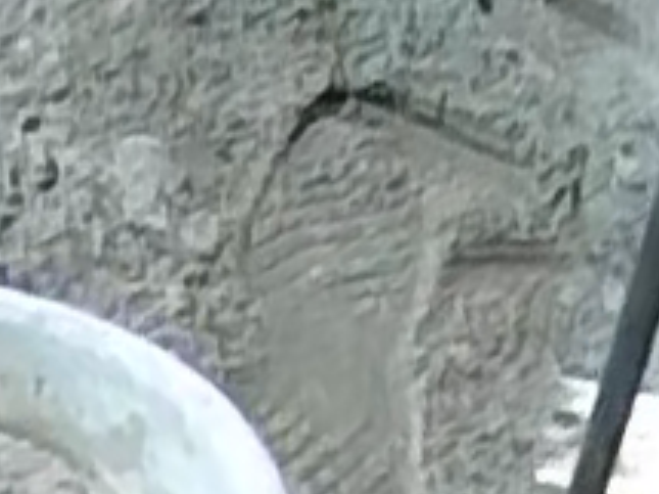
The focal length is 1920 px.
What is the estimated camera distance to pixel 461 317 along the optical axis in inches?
40.50

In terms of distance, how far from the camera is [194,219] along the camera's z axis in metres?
0.999

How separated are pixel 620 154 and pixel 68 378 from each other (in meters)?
0.555

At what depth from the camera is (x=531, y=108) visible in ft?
3.764

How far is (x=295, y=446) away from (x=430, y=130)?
24.8 cm

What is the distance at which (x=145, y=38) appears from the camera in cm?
106.4

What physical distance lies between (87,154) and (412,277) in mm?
188

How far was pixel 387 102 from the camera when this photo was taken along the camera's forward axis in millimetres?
1106

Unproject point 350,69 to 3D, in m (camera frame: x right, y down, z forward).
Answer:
(0.012, -0.101, 1.101)

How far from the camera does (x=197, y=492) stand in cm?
67.5

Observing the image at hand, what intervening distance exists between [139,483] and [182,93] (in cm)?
38.4

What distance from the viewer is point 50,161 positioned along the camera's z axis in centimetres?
98.0

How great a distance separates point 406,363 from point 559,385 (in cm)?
9.0

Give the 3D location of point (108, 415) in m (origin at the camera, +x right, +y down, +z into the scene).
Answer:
(-0.081, 0.062, 0.705)

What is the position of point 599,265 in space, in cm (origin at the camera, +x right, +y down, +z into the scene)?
(15.2, 1.1, 111.5)

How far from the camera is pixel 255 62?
1074 mm

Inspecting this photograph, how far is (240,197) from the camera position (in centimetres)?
102.4
